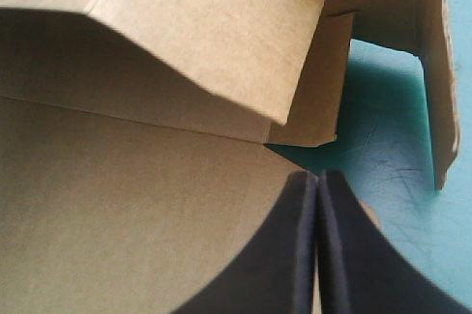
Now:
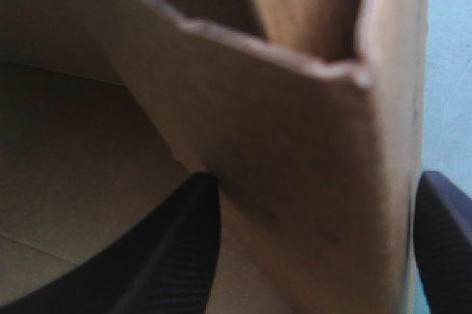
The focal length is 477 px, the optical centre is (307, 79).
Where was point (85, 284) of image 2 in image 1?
on the gripper
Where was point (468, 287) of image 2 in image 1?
on the gripper
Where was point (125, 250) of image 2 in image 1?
on the gripper
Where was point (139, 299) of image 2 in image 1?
on the gripper
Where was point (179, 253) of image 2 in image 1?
on the gripper
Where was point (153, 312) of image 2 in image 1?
on the gripper
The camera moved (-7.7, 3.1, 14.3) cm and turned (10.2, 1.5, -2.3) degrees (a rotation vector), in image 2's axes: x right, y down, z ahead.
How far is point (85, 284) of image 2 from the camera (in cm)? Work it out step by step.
In image 1: it moves with the camera, so can't triangulate
Estimated depth: about 7.2 cm
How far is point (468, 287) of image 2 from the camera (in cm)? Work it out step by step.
In image 1: it moves with the camera, so can't triangulate
Estimated depth: about 8.6 cm
